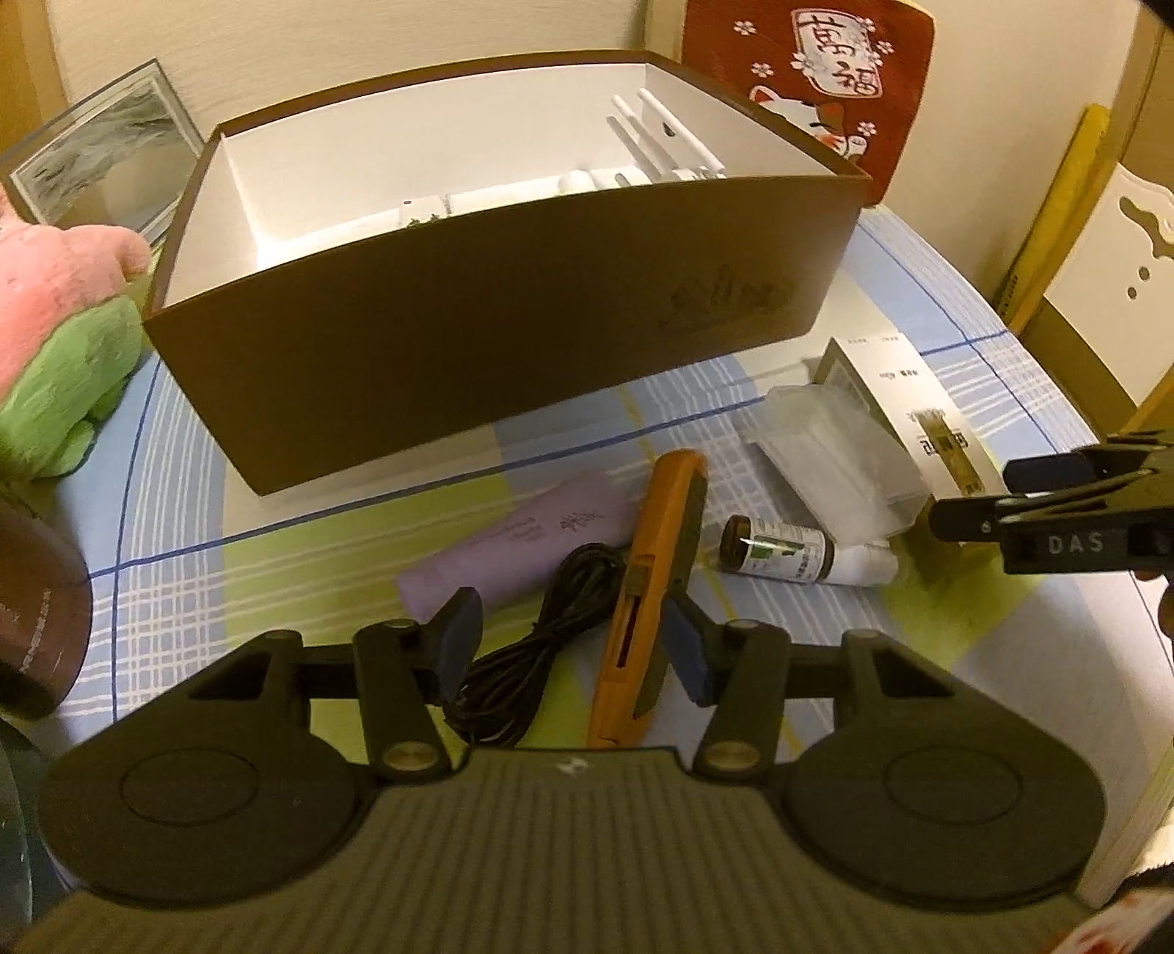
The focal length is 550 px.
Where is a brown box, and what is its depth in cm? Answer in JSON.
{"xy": [332, 332], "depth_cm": 18.4}
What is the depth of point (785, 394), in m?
0.290
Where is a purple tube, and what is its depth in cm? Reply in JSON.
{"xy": [511, 558], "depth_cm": 20.8}
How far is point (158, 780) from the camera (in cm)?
4.4
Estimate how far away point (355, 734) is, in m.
0.180
